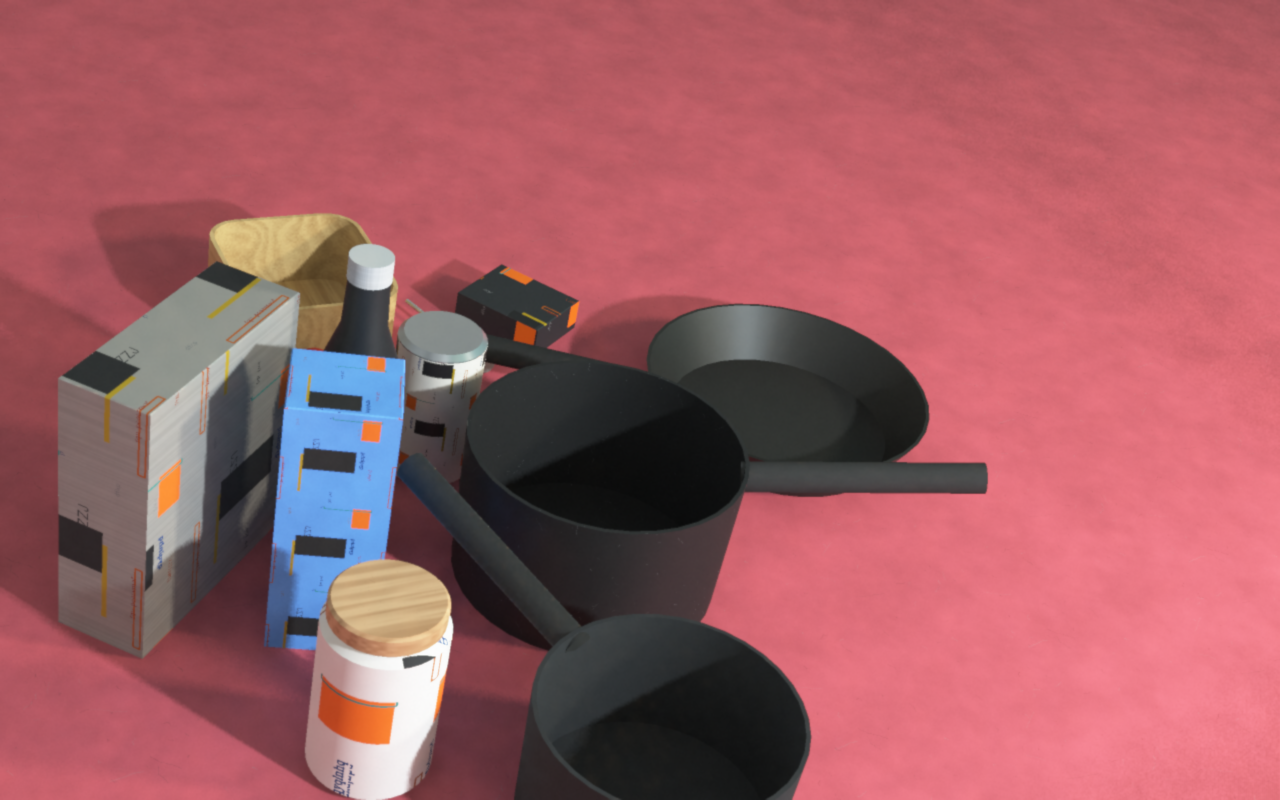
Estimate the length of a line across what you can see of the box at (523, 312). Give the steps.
Real size ~ 9.3 cm
Edges: (467, 286), (565, 332)
Size in the image = sqrt((565 - 467)**2 + (332 - 286)**2) = 108 px
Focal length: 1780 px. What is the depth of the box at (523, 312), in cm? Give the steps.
Distance from the camera = focal length * real size / size in the image = 1780 * 9.3 / 108 = 153.3 cm
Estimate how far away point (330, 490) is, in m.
1.107
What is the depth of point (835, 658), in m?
1.273
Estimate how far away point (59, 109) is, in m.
1.722
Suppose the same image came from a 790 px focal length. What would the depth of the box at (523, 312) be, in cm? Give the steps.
Distance from the camera = focal length * real size / size in the image = 790 * 9.3 / 108 = 68.0 cm
